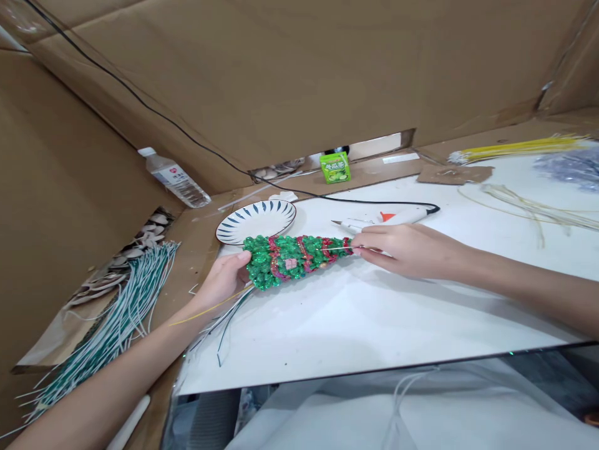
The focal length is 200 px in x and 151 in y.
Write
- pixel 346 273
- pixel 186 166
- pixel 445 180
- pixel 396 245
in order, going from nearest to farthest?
pixel 396 245 < pixel 346 273 < pixel 445 180 < pixel 186 166

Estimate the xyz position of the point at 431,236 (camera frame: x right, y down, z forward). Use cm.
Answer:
(13.1, 1.5, 18.5)

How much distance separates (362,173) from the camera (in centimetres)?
51.1

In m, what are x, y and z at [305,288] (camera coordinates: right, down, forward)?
(0.010, 0.121, 0.278)

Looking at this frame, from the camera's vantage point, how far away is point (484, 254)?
16.9cm

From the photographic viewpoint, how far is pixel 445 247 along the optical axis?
175 mm

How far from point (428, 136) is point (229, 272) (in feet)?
2.17

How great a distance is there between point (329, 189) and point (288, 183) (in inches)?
5.81

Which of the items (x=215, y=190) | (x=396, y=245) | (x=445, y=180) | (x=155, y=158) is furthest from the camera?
(x=215, y=190)

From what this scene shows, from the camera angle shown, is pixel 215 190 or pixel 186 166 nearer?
pixel 186 166

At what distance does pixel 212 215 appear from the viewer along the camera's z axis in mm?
536

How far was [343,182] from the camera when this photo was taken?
49.9cm

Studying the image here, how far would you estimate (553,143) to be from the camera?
371 millimetres

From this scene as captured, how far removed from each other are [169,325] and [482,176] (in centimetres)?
58.3

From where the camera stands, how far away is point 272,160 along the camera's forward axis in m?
0.61

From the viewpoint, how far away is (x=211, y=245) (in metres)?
0.42

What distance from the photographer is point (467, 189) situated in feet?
1.14

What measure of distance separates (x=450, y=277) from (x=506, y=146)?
47.9 centimetres

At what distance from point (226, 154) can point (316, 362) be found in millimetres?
606

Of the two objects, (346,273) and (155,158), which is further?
(155,158)

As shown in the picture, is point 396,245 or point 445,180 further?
point 445,180

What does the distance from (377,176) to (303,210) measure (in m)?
0.22

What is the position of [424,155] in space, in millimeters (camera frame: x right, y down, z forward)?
(330, -244, 502)
